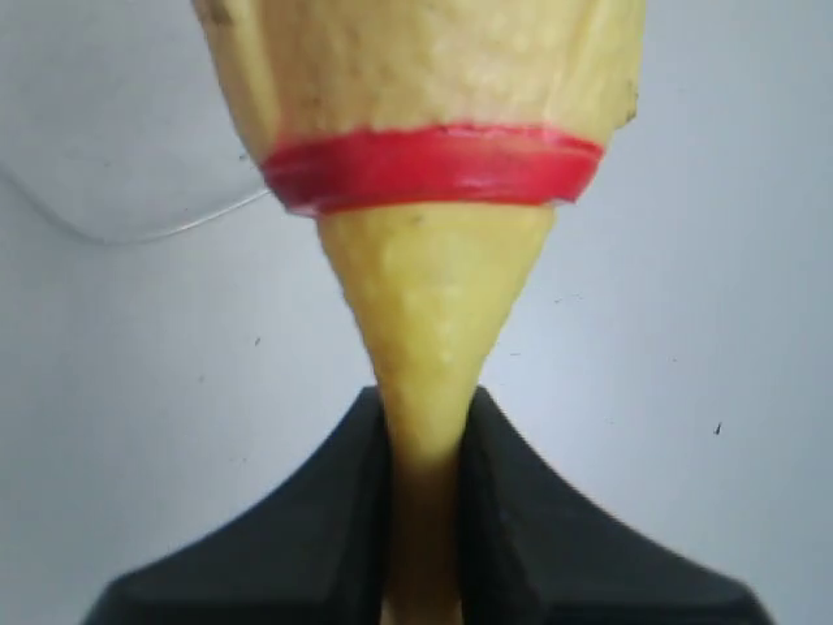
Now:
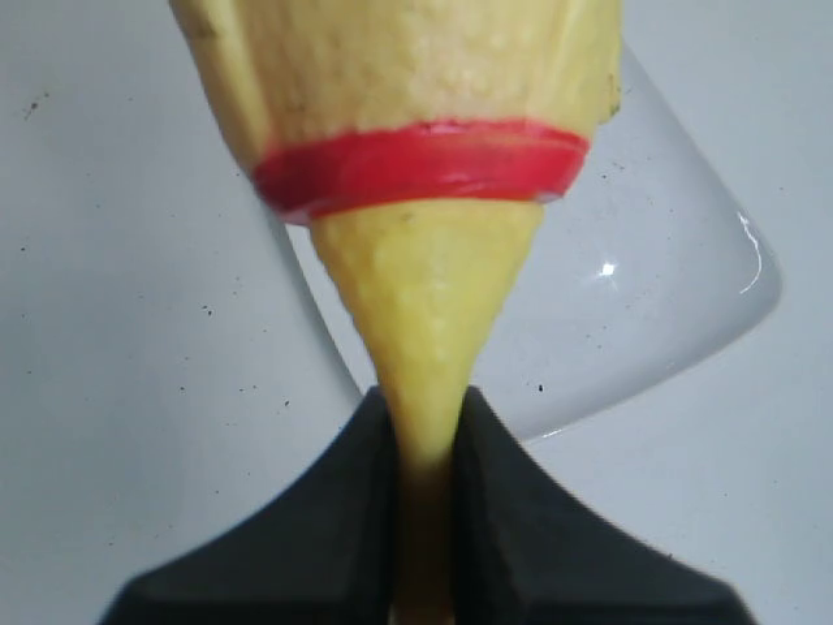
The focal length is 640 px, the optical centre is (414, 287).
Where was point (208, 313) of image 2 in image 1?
out of view
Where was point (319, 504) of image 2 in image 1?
on the gripper
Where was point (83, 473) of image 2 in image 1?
out of view
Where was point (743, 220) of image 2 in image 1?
out of view
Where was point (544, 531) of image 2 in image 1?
on the gripper
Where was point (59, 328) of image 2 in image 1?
out of view
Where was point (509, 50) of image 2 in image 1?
moved
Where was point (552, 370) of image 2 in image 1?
hidden
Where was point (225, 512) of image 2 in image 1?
out of view
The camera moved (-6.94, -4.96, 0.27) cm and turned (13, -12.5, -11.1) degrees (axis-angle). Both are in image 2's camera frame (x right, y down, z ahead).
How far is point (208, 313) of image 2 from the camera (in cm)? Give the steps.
In image 1: out of view, so can't triangulate
Depth: about 33.4 cm
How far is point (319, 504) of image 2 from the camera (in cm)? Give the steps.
In image 1: it moves with the camera, so can't triangulate
Depth: about 7.5 cm
